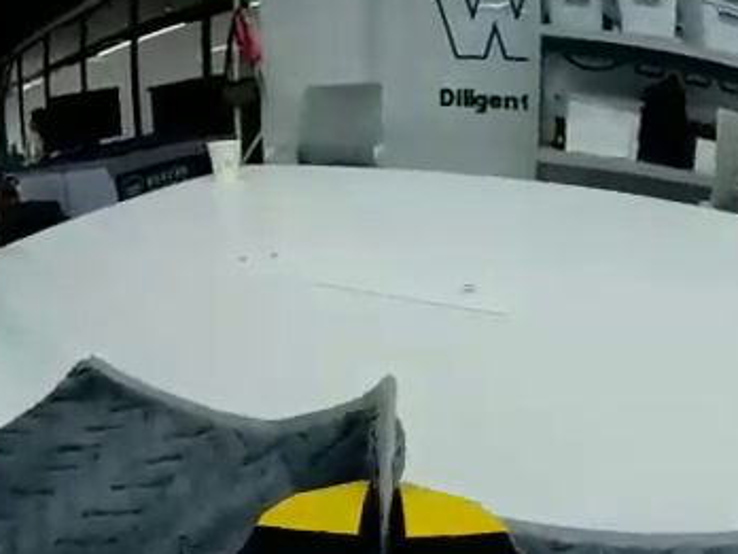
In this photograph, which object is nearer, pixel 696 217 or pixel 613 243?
pixel 613 243

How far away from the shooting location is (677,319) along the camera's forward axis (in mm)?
310

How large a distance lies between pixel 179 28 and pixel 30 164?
2.009m

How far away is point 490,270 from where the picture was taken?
41.5 centimetres

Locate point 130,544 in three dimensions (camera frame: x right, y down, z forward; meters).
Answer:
(-0.093, 0.104, 0.133)

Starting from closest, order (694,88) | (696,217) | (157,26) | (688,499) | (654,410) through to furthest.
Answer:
(688,499) < (654,410) < (696,217) < (694,88) < (157,26)

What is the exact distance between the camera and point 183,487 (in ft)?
0.541

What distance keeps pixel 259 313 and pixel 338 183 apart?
0.520 meters

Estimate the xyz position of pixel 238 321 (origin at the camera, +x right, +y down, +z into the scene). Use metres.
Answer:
(-0.098, 0.033, 0.326)

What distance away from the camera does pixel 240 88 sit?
241.3 centimetres

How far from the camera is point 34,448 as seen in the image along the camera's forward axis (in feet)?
0.565

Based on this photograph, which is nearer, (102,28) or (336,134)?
(336,134)

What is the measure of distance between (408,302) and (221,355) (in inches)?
5.94

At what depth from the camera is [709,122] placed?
1.860 metres

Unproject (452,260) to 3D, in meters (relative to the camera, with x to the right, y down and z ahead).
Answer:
(0.084, -0.017, 0.444)

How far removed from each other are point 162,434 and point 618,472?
22.2 centimetres

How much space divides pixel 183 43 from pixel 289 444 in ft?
14.030

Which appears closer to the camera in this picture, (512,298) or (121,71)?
(512,298)

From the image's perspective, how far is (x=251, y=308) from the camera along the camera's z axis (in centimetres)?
34.9

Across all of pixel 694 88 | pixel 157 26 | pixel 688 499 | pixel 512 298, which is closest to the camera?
pixel 688 499

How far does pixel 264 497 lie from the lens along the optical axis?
6.43 inches

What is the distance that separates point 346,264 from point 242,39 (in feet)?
8.119

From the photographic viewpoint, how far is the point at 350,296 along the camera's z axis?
0.369 metres
